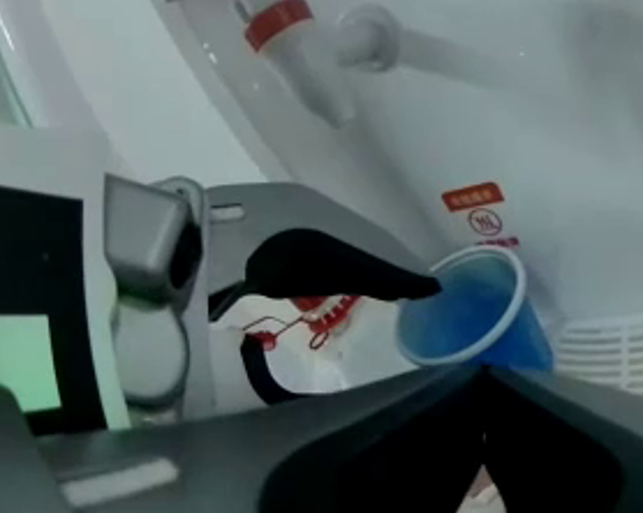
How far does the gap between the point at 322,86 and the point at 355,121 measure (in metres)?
0.061

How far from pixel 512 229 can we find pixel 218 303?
13.5cm

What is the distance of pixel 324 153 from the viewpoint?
18.7cm

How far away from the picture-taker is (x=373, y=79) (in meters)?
0.152

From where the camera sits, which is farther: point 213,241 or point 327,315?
point 327,315

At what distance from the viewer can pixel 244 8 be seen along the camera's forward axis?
108 millimetres

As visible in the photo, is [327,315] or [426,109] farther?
[327,315]

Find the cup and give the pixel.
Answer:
[477, 303]

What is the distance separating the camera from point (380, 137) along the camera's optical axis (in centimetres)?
17.2

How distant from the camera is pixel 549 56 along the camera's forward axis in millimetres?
94

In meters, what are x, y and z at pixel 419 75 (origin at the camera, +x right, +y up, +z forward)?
(0.037, 0.078, 0.135)

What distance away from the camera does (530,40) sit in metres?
0.095

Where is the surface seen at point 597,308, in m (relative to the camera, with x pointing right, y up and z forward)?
(0.148, -0.036, 0.154)

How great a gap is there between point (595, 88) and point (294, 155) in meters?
0.151

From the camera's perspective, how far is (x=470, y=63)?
11.7 centimetres

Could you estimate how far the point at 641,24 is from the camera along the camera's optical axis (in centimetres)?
6.4

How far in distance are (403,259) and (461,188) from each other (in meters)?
0.046

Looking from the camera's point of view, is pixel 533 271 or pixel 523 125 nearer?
pixel 523 125
